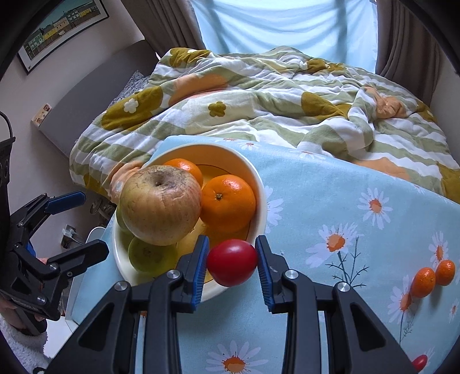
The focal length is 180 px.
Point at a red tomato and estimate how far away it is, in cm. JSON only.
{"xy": [232, 262], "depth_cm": 9.8}
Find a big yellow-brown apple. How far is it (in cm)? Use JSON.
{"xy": [159, 204], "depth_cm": 11.7}
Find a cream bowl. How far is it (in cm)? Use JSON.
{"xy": [260, 184], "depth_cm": 17.6}
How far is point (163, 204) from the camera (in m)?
0.118
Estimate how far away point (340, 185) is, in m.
0.190
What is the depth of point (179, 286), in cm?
7.2
